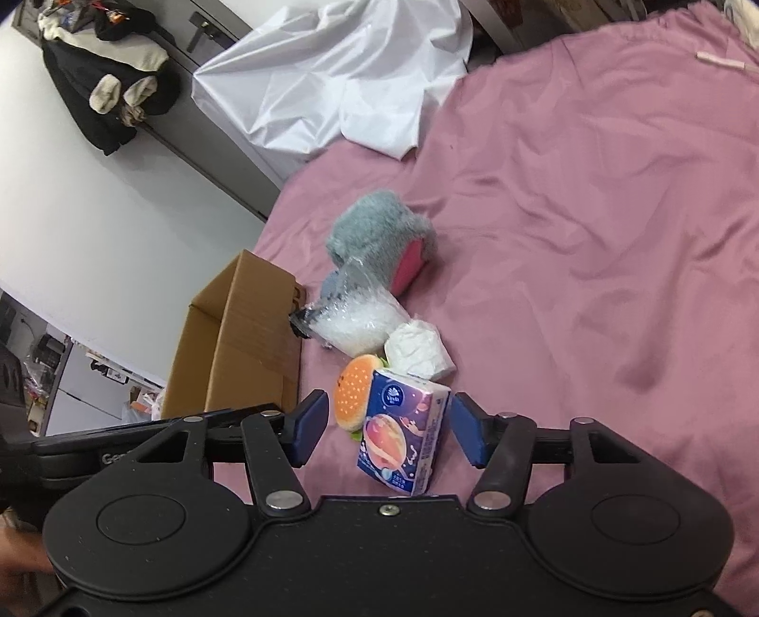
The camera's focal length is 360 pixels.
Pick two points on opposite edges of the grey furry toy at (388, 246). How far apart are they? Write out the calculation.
Real size ~ 7.5 cm
Endpoints: (343, 213), (419, 269)
Apparent size = sqrt((419 - 343)**2 + (269 - 213)**2) = 94 px
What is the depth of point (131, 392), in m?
1.524
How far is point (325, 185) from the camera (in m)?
0.538
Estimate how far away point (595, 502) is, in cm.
5.0
